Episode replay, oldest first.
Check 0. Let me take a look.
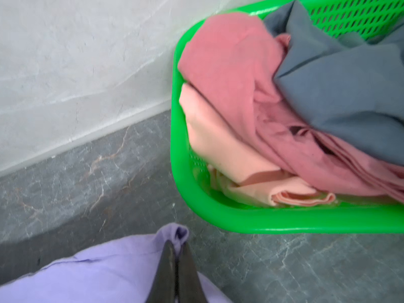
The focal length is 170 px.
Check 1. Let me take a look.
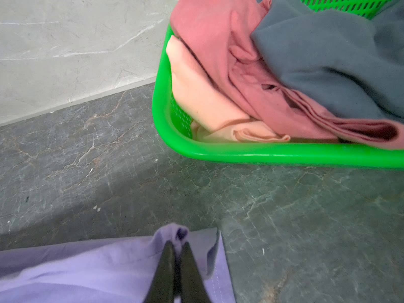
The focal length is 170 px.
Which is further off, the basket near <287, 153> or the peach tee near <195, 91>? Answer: The peach tee.
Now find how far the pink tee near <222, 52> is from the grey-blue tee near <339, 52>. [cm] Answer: Around 10.3 cm.
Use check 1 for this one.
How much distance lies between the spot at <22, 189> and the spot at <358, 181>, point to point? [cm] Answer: Around 49.0 cm.
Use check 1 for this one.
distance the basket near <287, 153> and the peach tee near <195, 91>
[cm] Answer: Around 10.3 cm.
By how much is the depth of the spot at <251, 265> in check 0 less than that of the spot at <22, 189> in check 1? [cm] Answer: 3.8 cm.
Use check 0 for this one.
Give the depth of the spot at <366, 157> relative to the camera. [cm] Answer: Around 15.7 cm.
